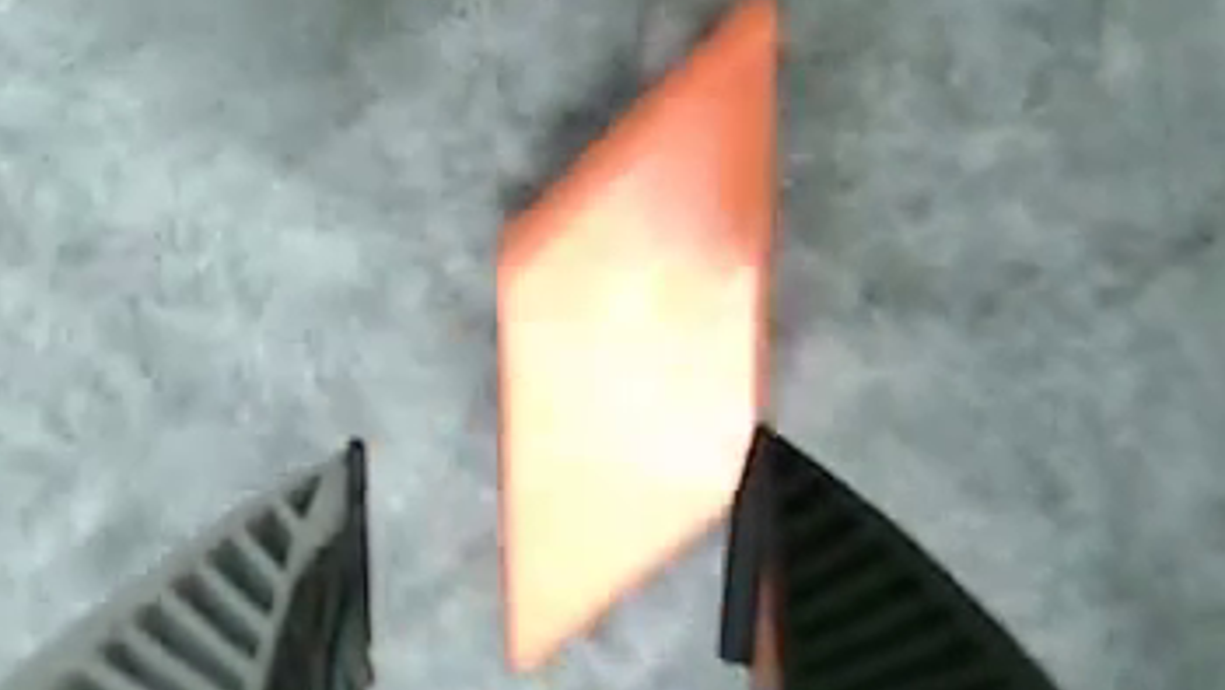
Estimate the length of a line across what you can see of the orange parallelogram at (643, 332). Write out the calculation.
Actual size ~ 2.6 cm
Edge pixels: (498, 332), (771, 332)
Apparent size = 771 - 498 = 273 px
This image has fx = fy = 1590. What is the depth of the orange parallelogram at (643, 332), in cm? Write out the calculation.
Depth = focal length * actual size / apparent size = 1590 * 2.6 / 273 = 15.1 cm
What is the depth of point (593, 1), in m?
0.147
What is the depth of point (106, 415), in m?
0.164
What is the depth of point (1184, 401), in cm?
16.1
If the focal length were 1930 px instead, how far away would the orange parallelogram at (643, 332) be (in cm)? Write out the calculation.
Depth = focal length * actual size / apparent size = 1930 * 2.6 / 273 = 18.4 cm
